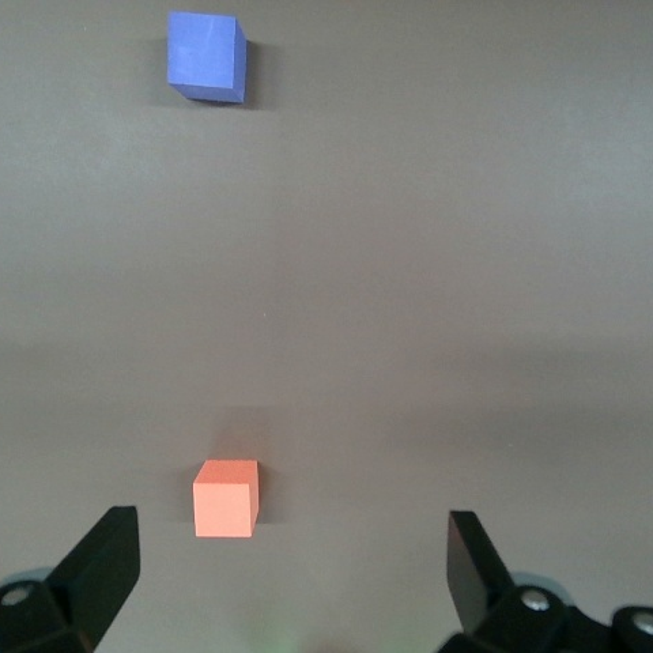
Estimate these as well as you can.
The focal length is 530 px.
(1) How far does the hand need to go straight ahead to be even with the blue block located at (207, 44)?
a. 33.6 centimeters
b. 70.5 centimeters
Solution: a
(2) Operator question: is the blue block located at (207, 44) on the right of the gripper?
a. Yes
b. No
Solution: b
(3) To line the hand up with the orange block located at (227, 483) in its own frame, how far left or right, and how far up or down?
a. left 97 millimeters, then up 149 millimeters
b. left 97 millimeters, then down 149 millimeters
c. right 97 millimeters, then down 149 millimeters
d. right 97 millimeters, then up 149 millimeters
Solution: b
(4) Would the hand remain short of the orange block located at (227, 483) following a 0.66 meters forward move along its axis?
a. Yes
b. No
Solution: b
